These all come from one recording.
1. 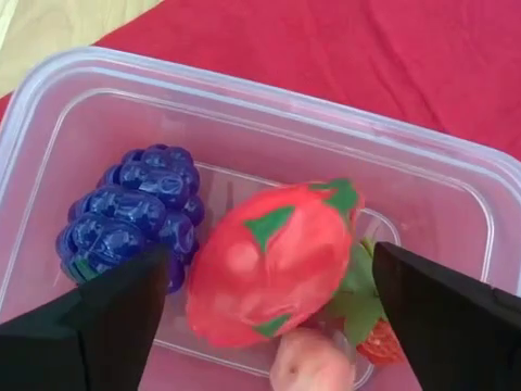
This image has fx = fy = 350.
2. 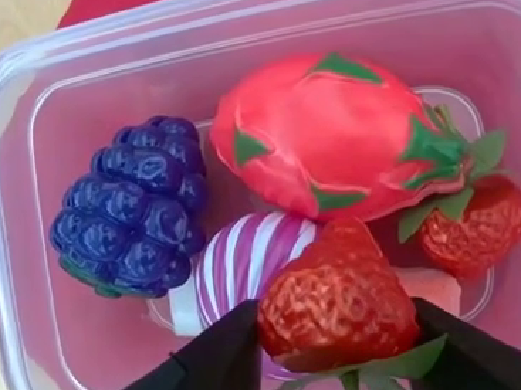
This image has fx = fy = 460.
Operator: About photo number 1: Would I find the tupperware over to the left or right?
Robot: left
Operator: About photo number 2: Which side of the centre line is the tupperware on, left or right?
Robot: right
